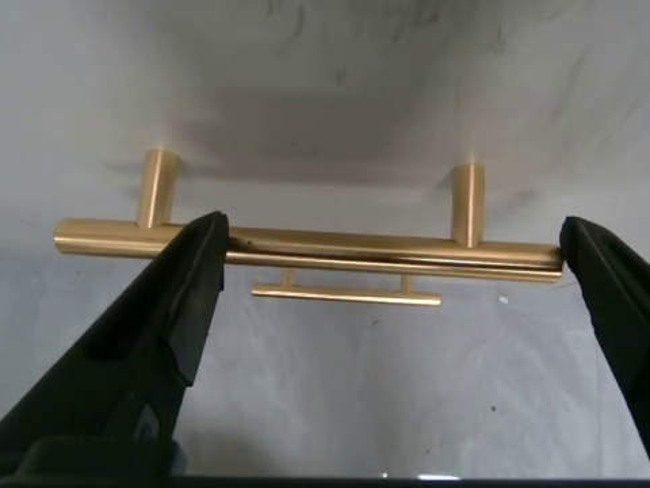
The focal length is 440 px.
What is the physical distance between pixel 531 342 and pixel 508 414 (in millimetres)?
83

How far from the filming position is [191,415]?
0.524 metres

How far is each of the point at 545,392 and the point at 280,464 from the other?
0.305 m

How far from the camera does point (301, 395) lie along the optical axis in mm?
509

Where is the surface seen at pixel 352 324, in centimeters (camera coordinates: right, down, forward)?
(3.4, 9.4, 51.3)

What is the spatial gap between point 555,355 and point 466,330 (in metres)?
0.102

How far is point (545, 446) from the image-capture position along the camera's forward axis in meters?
0.456

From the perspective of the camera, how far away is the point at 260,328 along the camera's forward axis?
0.527 metres

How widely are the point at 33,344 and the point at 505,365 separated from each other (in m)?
0.555

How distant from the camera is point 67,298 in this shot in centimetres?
56.4

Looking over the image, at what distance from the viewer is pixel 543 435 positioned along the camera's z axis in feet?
1.506

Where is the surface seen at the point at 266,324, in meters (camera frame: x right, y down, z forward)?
(-0.067, 0.095, 0.528)

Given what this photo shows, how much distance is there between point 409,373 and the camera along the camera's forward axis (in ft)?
1.624

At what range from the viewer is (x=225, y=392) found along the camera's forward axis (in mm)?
522

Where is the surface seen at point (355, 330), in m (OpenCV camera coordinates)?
(0.037, 0.100, 0.512)

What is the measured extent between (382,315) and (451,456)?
0.555 feet

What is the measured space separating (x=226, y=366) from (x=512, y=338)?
329 millimetres

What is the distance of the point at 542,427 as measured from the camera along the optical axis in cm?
46.1
